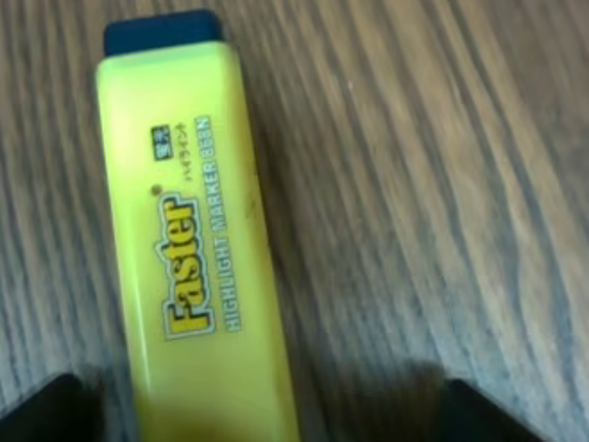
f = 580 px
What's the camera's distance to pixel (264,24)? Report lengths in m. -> 0.115 m
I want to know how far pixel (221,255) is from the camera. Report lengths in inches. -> 3.6 in
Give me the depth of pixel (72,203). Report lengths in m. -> 0.107 m
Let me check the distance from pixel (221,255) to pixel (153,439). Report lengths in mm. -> 29 mm
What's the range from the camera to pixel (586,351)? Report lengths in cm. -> 10.6 cm
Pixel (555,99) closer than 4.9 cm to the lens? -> nope
